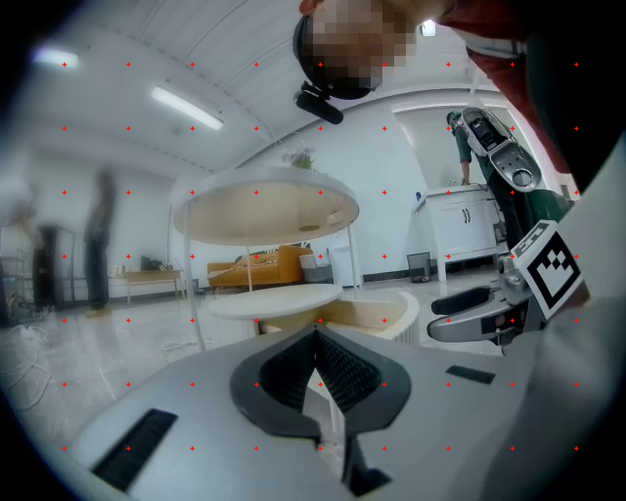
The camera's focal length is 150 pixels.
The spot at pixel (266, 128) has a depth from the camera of 2.2 meters.
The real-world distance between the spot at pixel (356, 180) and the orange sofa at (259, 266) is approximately 1.7 meters.
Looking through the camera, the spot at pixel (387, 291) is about 1.1 meters away.
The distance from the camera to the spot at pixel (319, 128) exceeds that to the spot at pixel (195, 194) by 1.9 meters.
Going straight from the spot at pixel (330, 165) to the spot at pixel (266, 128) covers 1.5 meters.
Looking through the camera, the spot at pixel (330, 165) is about 2.0 meters away.
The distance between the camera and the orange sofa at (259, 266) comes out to 1.7 meters.
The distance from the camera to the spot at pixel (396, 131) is 1.6 meters.
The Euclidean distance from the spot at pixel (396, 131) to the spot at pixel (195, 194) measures 2.6 meters.
